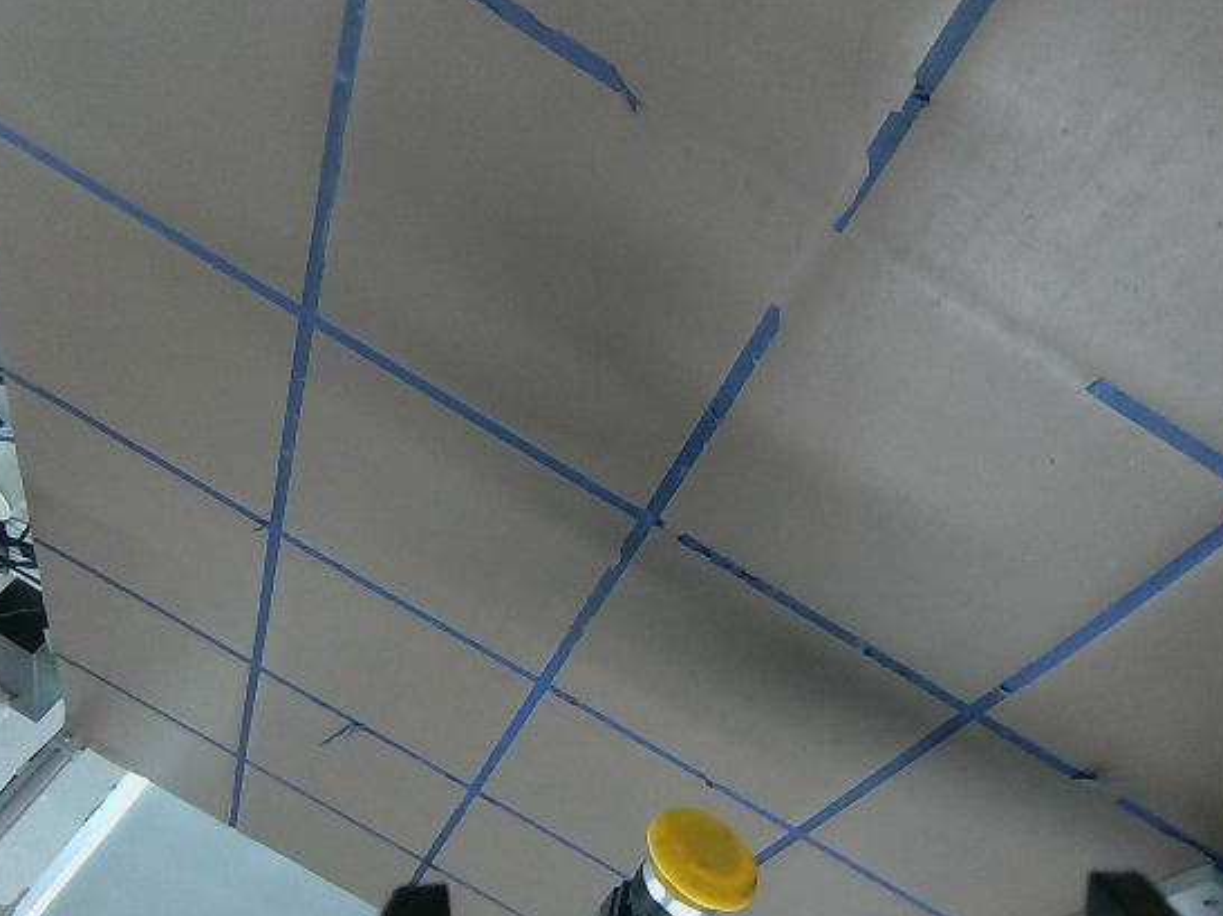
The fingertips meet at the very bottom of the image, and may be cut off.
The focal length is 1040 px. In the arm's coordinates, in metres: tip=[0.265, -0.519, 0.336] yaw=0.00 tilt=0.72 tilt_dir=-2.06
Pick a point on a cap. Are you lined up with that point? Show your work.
Cap: at (699, 858)
Going straight down, the gripper lands at: (1052, 110)
Gap right in the image ≈ -0.067 m
Gap up in the image ≈ -0.245 m
Image right, in the arm's axes = (cos(yaw), sin(yaw)) = (cos(0.00), sin(0.00)) = (1.000, 0.000)
Image up, in the arm's axes = (-sin(yaw), cos(yaw)) = (0.000, 1.000)
Move = gap right * image right + gap up * image up = -0.067 * (1.000, 0.000) + (-0.245) * (0.000, 1.000) = (-0.067, -0.245) m
New position = tip + move = (0.265, -0.519) + (-0.067, -0.245) = (0.198, -0.764) m
Distance to move = sqrt((-0.067)^2 + (-0.245)^2) = 0.254 m
Lined up (within 0.02 m)? 0.254 >= 0.02, so no
